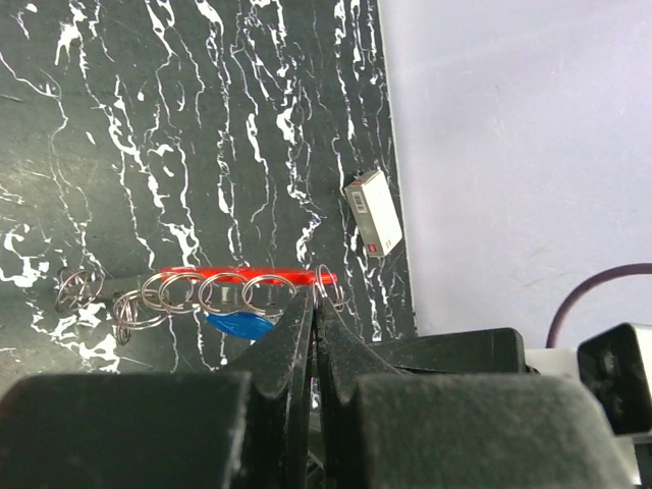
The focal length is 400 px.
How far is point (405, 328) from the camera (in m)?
0.698
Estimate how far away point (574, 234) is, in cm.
55.5
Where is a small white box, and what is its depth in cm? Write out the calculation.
Position in the image: (368, 194)
Edges: (362, 176), (389, 251)
Span in the image = √((389 − 362)² + (251 − 176)²) = 80 px
Real span ≈ 11.8 cm
Depth = focal length × real span ÷ span in the image = 400 × 11.8 ÷ 80 = 59.0 cm
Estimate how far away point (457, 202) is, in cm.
65.4
